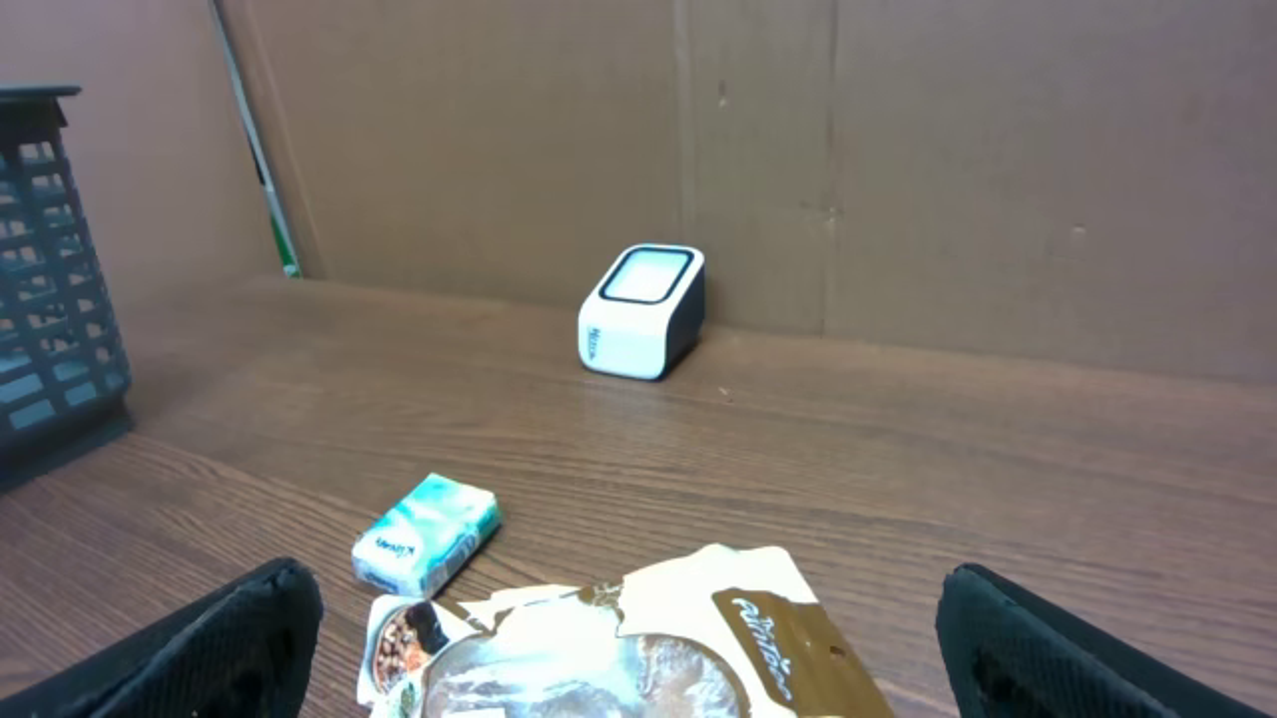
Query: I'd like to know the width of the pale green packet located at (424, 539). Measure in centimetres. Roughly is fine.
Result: 7 centimetres
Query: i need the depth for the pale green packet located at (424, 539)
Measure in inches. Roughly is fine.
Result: 14 inches
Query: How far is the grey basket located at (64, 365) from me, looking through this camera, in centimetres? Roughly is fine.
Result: 51 centimetres
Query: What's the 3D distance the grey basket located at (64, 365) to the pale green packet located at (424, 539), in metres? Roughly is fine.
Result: 0.37 metres
